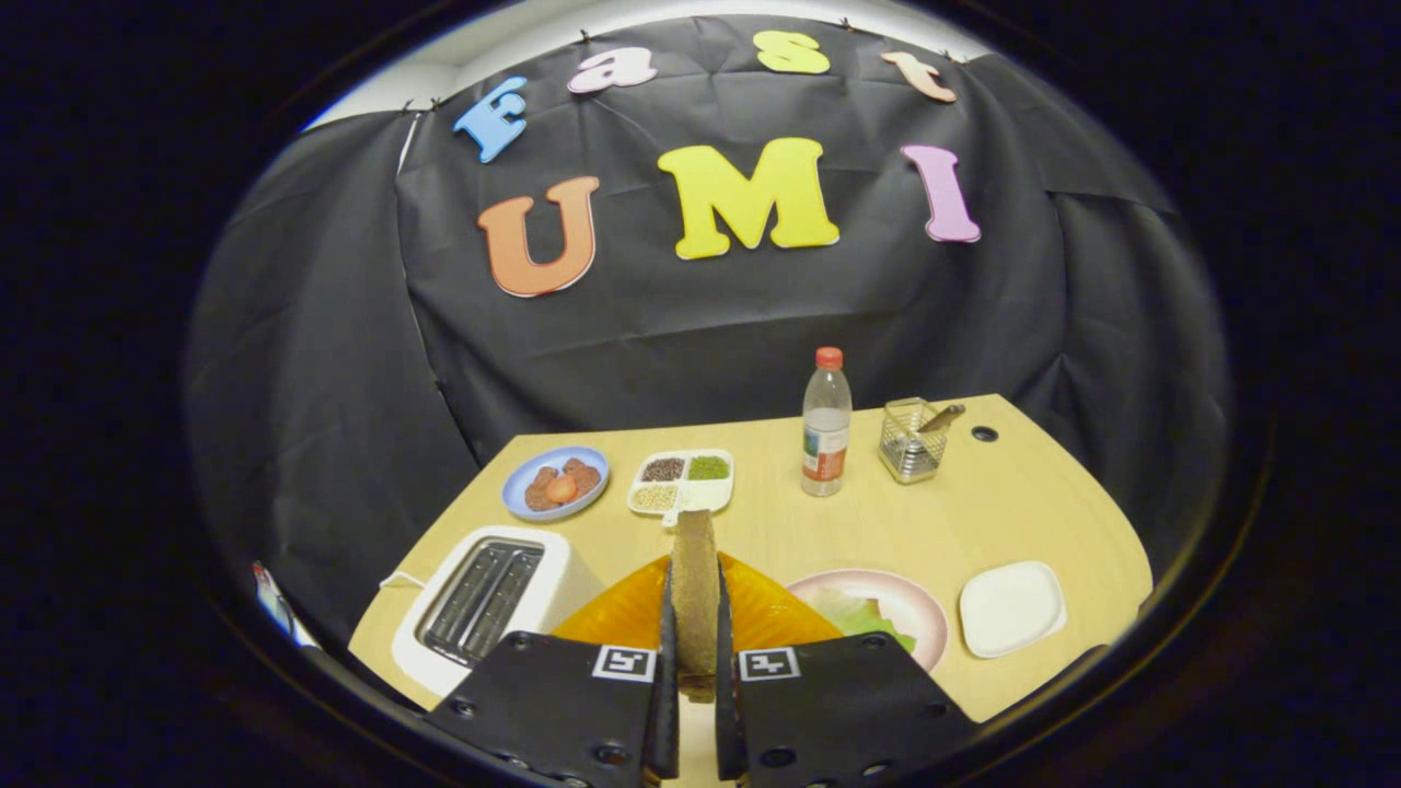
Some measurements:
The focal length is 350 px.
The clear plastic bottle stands 23.2 cm high.
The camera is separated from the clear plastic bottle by 40.9 cm.
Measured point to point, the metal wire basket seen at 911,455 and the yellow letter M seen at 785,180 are 67.6 cm apart.
